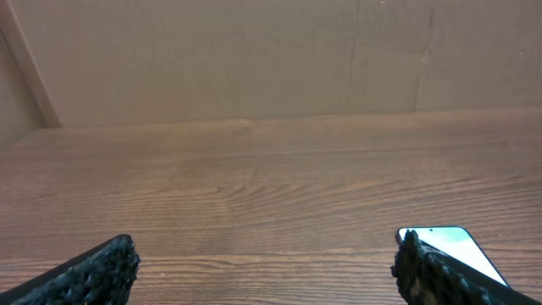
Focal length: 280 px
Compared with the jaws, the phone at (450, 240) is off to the right.
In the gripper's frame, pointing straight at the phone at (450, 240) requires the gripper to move down.
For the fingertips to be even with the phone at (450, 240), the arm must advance 14.9 centimetres.
